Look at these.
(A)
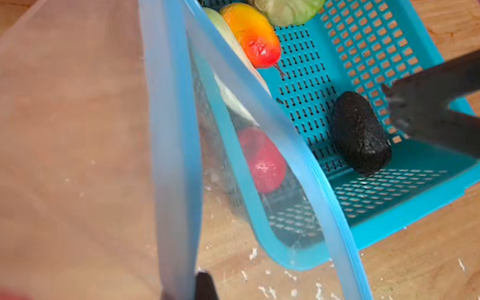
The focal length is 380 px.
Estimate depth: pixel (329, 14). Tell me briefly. In camera coordinates, pixel (329, 14) has a depth of 48.1cm.
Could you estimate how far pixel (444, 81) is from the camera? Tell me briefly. The range from the camera to pixel (444, 81) is 12.0cm.
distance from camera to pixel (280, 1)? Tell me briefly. Pixel (280, 1) has a depth from the camera of 40.8cm.
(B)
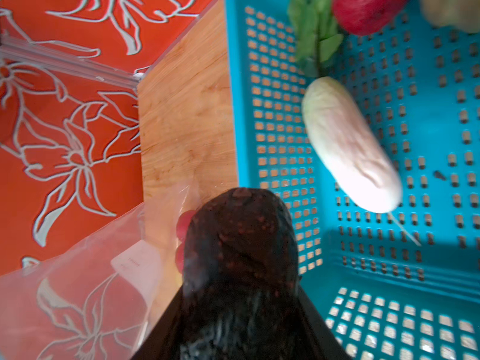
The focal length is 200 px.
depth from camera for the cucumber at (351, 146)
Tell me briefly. From the lens, the cucumber at (351, 146) is about 17.1cm away.
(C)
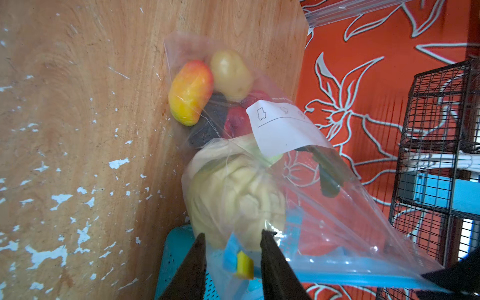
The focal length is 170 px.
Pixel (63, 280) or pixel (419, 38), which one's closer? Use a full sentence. In this photo, of pixel (419, 38) and pixel (63, 280), the one closer to the camera is pixel (63, 280).
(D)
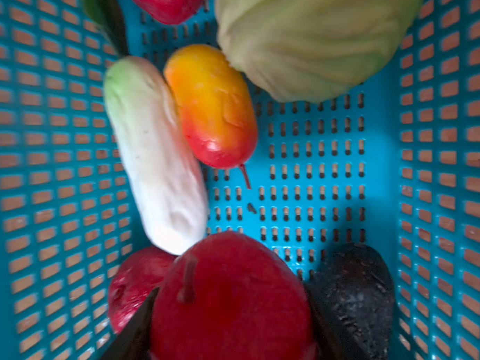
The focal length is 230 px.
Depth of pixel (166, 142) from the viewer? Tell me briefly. Pixel (166, 142) is at a depth of 15.0cm.
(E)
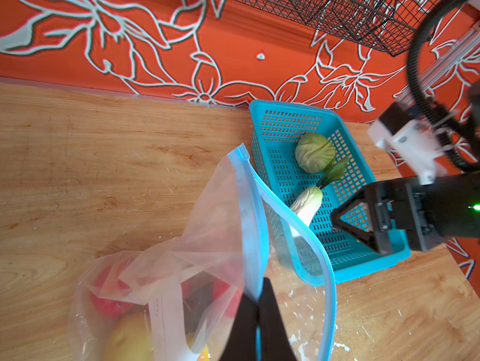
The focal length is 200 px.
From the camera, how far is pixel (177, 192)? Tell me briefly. The distance between the lens and pixel (177, 192) is 40.2cm.
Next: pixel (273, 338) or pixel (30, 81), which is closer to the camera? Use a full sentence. Between pixel (273, 338) and pixel (30, 81), the one more in the foreground is pixel (273, 338).
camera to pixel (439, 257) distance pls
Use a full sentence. Judging by eye, pixel (439, 257) is 51.2cm from the camera.
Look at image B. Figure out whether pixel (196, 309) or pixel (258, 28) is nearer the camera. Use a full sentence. Looking at pixel (258, 28) and pixel (196, 309), what sits nearer the lens is pixel (196, 309).
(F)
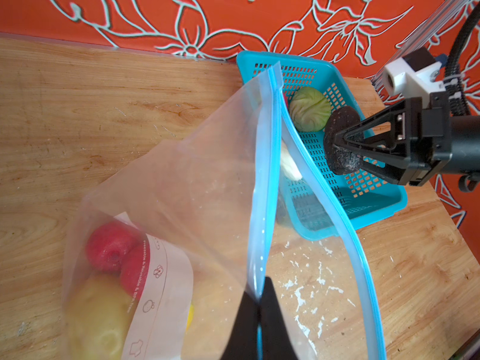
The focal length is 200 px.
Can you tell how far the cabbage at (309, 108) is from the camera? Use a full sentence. The camera sees the cabbage at (309, 108) at a depth of 42.2cm.
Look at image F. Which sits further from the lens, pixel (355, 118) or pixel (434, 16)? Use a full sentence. From the camera's viewpoint, the farther of pixel (434, 16) and pixel (355, 118) is pixel (434, 16).
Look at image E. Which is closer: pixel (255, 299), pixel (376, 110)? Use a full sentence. Between pixel (255, 299) and pixel (376, 110), the one closer to the camera is pixel (255, 299).
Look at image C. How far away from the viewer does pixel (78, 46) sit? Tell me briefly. The depth of pixel (78, 46) is 15.8cm.
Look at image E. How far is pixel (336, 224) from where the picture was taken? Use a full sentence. Seen from the camera, pixel (336, 224) lies at a depth of 25.5cm.
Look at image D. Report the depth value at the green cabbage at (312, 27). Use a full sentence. From the lens, the green cabbage at (312, 27) is about 9.5cm away.
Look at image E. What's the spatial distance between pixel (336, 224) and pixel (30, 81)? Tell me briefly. Measured point to point, pixel (336, 224) and pixel (30, 81) are 63.6cm apart.
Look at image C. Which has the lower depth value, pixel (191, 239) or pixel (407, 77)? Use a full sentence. Between pixel (191, 239) and pixel (407, 77), the one more in the foreground is pixel (191, 239).
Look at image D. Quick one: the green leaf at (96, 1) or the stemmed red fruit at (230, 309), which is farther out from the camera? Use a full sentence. From the camera's viewpoint, the farther of the stemmed red fruit at (230, 309) and the green leaf at (96, 1) is the green leaf.
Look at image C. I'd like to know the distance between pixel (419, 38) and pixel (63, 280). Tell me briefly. The Euclidean distance from pixel (419, 38) to pixel (63, 280) measures 79.8cm.
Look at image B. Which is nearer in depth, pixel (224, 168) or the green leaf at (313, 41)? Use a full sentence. Of pixel (224, 168) and the green leaf at (313, 41), the lower depth value goes to the green leaf at (313, 41).
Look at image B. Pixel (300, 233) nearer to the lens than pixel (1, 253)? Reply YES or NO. YES.
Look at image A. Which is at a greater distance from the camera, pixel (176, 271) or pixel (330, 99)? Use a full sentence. From the camera's viewpoint, the farther of pixel (176, 271) and pixel (330, 99) is pixel (330, 99).
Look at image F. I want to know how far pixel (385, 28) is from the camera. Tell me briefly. The scene depth at pixel (385, 28) is 56.1cm.
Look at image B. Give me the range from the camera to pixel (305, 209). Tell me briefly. Pixel (305, 209) appears at a camera distance of 21.9cm.
